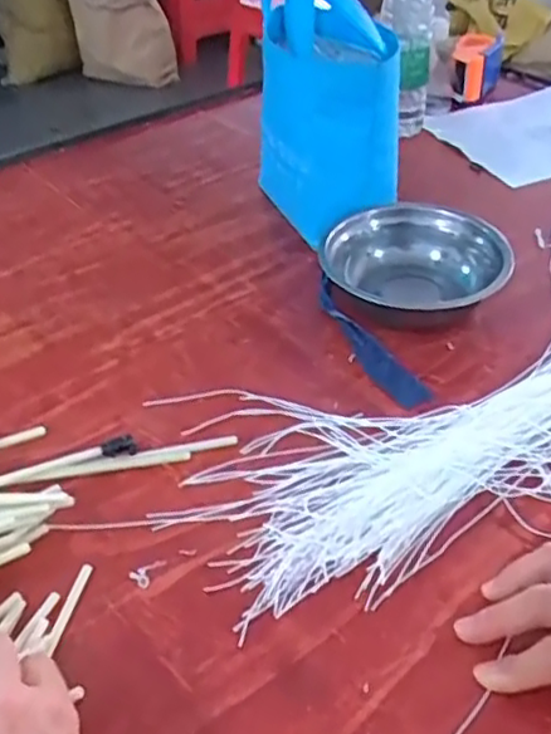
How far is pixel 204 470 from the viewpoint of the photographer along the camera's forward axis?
1.692 feet

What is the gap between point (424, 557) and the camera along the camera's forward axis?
0.46 m

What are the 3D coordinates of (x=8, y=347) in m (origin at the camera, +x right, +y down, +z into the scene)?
(-0.222, -0.017, 0.625)

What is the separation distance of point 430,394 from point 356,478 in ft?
0.35

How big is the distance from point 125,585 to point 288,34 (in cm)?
46.2

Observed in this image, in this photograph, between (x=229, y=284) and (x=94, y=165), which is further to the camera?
(x=94, y=165)

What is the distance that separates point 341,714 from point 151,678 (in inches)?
4.09

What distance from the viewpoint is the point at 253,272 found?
0.70 metres

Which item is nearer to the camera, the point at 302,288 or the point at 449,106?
the point at 302,288

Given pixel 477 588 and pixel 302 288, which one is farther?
pixel 302 288

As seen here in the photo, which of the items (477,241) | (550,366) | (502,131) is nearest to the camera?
(550,366)

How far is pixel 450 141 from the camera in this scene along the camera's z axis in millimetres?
903

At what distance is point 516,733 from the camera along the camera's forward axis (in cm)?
37.9

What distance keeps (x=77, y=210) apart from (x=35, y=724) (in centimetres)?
58.0

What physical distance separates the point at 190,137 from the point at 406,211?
1.287ft

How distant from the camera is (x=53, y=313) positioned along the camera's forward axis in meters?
0.65

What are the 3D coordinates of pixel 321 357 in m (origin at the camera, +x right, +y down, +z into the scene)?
(0.038, -0.008, 0.602)

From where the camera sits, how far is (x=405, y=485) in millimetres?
481

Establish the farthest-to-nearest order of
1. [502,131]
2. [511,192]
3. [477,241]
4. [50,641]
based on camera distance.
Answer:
[502,131] → [511,192] → [477,241] → [50,641]

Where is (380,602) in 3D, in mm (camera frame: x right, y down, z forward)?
(62, 138, 436)

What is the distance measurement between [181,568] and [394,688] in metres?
0.14

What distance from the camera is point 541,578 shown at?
1.351 feet

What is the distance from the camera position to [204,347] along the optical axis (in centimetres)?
61.7
